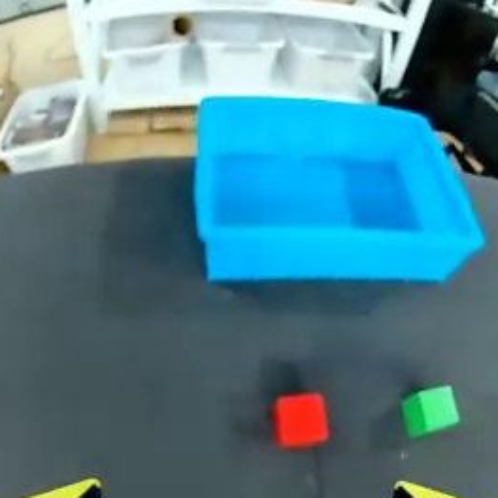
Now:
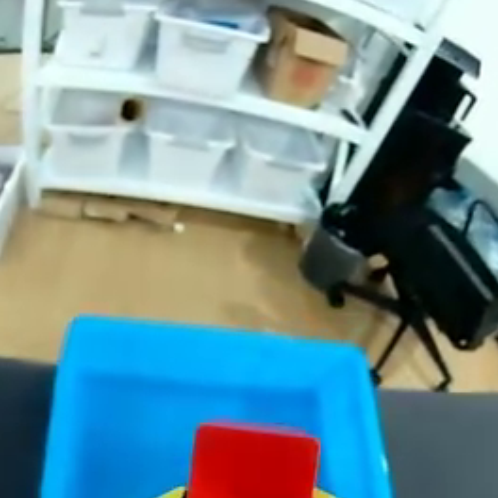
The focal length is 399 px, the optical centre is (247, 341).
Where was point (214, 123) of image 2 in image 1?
[260, 29]
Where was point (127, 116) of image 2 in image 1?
[180, 31]
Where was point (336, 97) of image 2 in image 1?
out of view
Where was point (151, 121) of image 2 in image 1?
[202, 34]
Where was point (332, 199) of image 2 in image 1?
[385, 85]
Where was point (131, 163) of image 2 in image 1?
[190, 73]
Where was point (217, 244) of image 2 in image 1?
hidden
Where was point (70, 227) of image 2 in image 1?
[142, 141]
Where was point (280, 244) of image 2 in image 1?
hidden
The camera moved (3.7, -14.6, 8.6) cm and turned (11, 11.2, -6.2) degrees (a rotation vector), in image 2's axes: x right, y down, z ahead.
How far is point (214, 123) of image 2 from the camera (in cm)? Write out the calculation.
Match in image 1: (260, 29)
Lens distortion: too large to triangulate
Depth by eye ≈ 124.9 cm
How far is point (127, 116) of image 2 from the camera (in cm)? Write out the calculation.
Match in image 1: (180, 31)
Lens distortion: too large to triangulate
Depth by eye ≈ 101.6 cm
